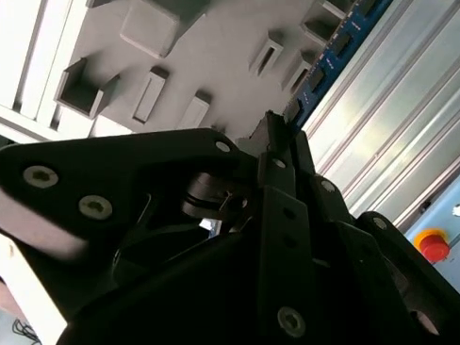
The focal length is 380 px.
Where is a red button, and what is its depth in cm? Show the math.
Position in the image: (435, 247)
Opposite edges: (426, 236), (441, 259)
Apparent size = √((441 − 426)² + (259 − 236)²) = 27 px
Actual size ≈ 2.9 cm
Depth = focal length × actual size / apparent size = 380 × 2.9 / 27 = 40.8 cm
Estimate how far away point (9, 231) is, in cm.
7.1
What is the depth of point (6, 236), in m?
0.071
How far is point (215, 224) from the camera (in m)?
0.114
